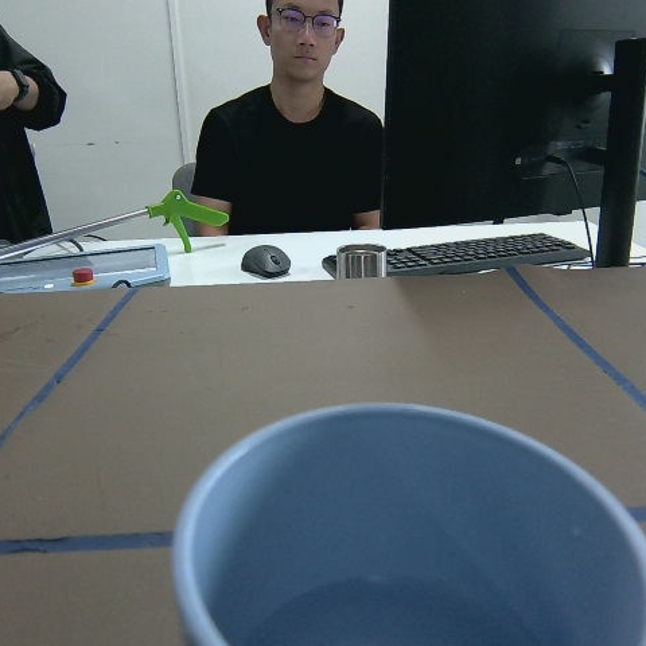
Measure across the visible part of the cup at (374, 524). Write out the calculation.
True size ≈ 9.2 cm
Edge pixels: (178, 524), (637, 524)
Size in pixels = 637 − 178 = 459 px
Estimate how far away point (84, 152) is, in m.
2.42
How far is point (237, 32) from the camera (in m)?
2.34
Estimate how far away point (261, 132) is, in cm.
144.1
